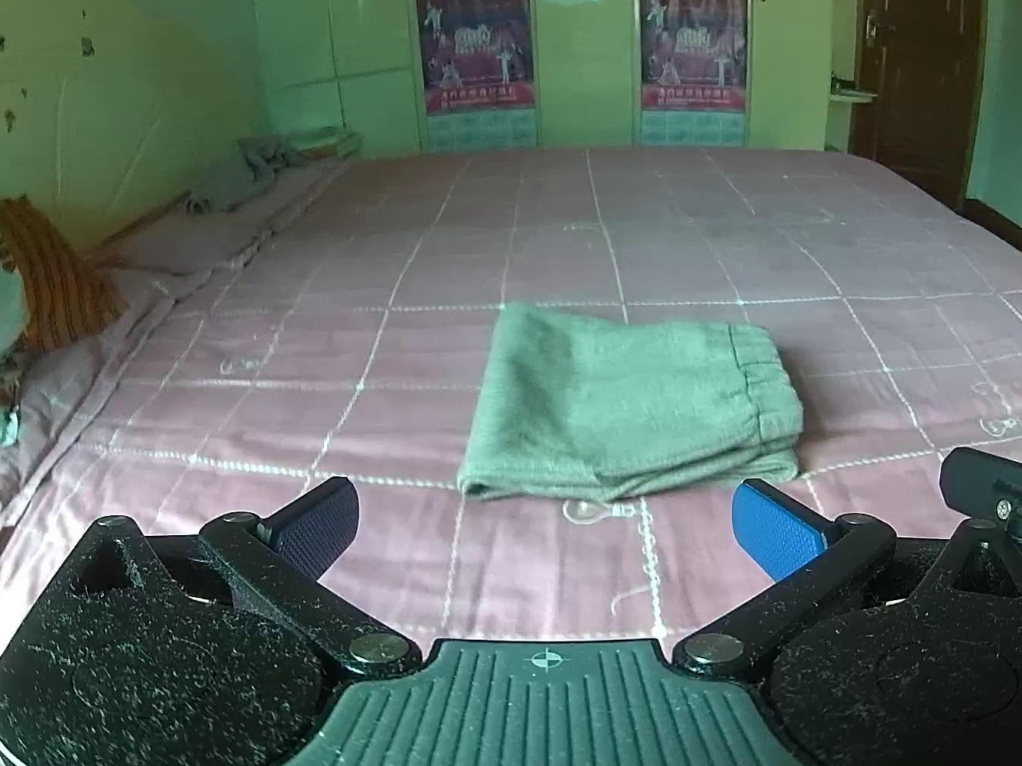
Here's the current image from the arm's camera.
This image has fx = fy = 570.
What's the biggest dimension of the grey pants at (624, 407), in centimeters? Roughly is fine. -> ~29 centimeters
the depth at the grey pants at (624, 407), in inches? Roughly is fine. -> ~20 inches
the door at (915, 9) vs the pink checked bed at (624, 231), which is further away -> the door
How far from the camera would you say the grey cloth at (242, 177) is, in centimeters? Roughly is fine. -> ~120 centimeters
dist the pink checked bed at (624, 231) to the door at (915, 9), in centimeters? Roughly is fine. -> ~236 centimeters
